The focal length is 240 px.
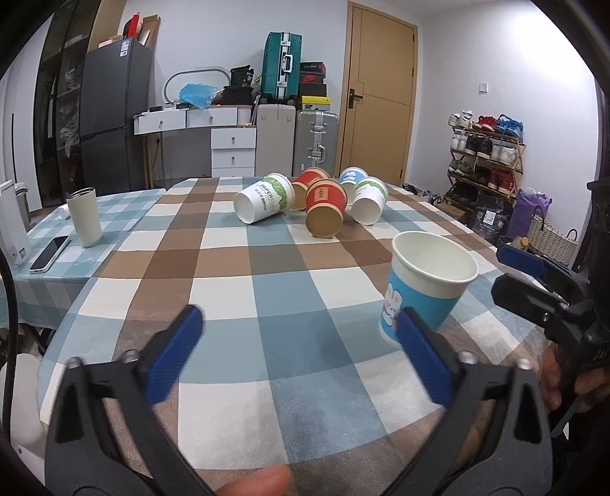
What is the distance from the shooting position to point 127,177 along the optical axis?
4.802 ft

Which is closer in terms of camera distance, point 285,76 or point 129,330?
point 129,330

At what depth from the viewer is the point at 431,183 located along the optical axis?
2.287 m

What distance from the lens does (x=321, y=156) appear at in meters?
1.813

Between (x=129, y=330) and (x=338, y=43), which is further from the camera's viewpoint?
(x=338, y=43)

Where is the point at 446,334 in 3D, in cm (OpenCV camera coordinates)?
(14.4, 9.3, 18.2)

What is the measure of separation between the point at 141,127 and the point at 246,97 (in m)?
0.857

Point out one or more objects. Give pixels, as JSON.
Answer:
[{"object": "phone", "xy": [49, 253]}, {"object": "tumbler", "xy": [84, 215]}]

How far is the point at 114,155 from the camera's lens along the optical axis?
134.7 cm

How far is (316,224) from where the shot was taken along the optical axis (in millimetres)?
335

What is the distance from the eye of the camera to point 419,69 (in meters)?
2.025

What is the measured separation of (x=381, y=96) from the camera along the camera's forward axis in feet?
7.034

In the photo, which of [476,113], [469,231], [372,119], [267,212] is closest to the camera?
[267,212]

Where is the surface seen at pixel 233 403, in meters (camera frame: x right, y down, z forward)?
(-0.044, 0.109, 0.123)

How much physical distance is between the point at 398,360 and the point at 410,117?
9.675ft

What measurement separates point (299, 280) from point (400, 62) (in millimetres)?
2977

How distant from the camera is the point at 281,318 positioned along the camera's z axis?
201mm

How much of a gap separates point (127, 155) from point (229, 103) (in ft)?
3.015
